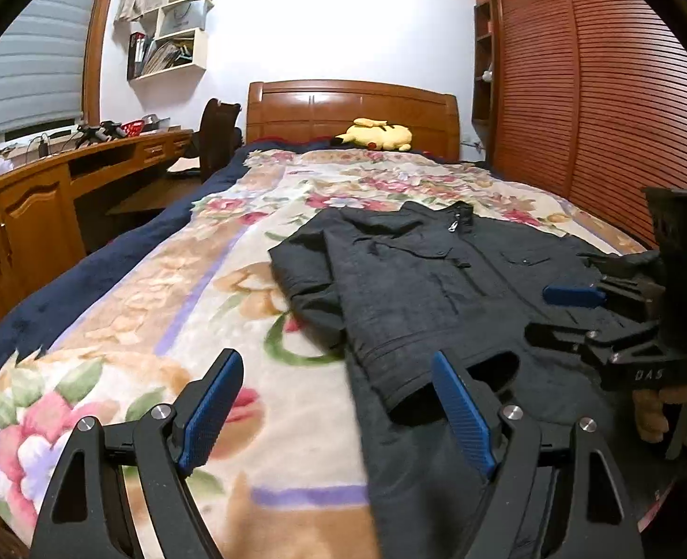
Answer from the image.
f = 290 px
Query: Point (562, 173) vs point (177, 71): is the first one nearer the camera? Return a boolean.
Result: True
Query: I'd like to know which is nearer the camera: point (340, 105) or point (526, 279).
Result: Point (526, 279).
Query: How much distance lies between point (415, 223) and the wooden headboard at (351, 109), point to point?
Result: Roughly 1503 millimetres.
Query: Distance of the wooden headboard at (351, 109) from the lens?
Result: Roughly 1670 millimetres.
Query: What distance is point (415, 223) from the camera at?
Result: Roughly 549 millimetres.
Query: Guess how far point (207, 153) is from the lens.
Result: Roughly 1079 millimetres.
Query: Give me the direct distance from point (562, 173) to point (526, 279).
Result: Roughly 1092 millimetres.
